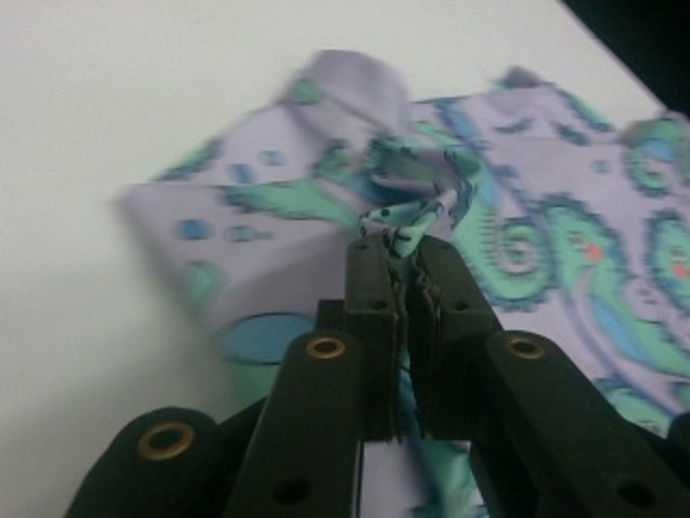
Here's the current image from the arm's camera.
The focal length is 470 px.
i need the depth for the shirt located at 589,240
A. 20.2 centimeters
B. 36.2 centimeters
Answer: A
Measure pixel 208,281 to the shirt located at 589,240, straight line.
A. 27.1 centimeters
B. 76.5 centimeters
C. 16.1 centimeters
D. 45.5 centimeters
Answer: C
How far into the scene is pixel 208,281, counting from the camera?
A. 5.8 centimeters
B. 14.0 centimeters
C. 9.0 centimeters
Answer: B
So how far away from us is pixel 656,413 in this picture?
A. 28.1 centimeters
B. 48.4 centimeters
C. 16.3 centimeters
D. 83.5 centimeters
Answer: C
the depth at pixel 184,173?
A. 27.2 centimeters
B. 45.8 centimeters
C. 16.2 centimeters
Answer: C
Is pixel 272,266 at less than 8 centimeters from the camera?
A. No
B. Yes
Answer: A
